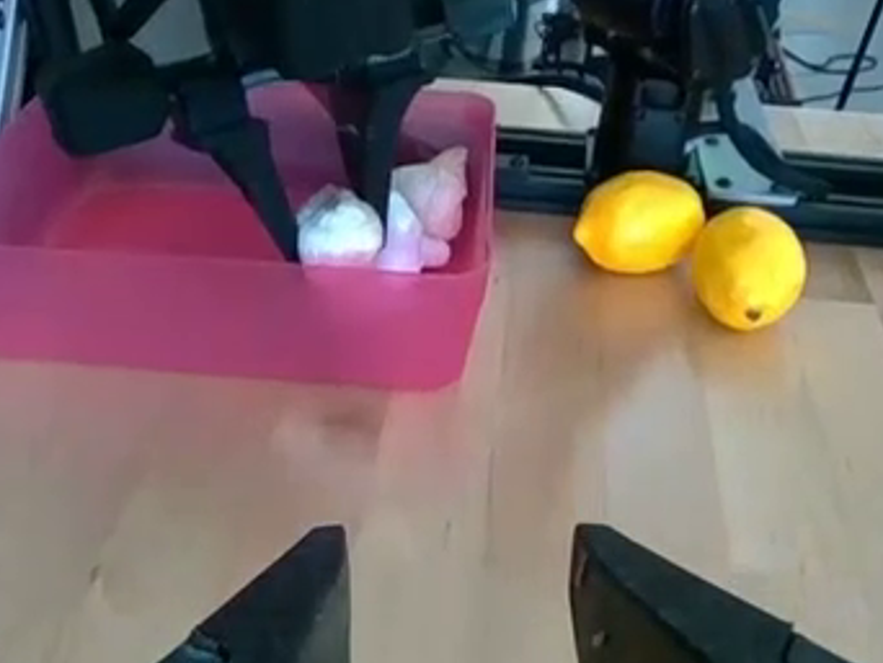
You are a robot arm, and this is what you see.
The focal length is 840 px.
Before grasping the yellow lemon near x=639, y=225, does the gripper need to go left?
No
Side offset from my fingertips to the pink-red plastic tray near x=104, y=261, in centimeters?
Left by 12.4cm
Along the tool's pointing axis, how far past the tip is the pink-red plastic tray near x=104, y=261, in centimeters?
25.6cm
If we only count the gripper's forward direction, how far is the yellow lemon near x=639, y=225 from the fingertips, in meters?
0.342m
